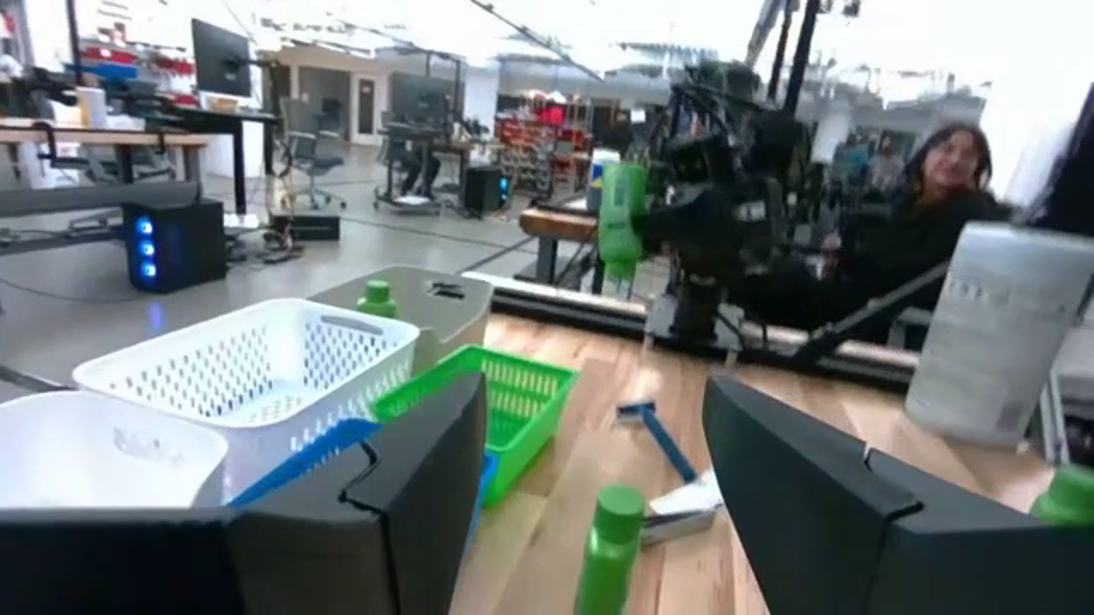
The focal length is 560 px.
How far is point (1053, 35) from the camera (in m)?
2.684
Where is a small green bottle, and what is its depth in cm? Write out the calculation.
Pixel: (612, 544)
Edges: (587, 547), (634, 556)
Apparent size = √((634 − 587)² + (556 − 547)²) = 48 px
True size ≈ 2.2 cm
Distance = focal length × true size ÷ apparent size = 560 × 2.2 ÷ 48 = 25.7 cm
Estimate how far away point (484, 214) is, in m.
5.094
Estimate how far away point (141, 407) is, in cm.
30.1
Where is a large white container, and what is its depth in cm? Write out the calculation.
Pixel: (1019, 281)
Edges: (967, 440), (1037, 231)
Apparent size = √((1037 − 967)² + (440 − 231)²) = 220 px
True size ≈ 21.8 cm
Distance = focal length × true size ÷ apparent size = 560 × 21.8 ÷ 220 = 55.5 cm
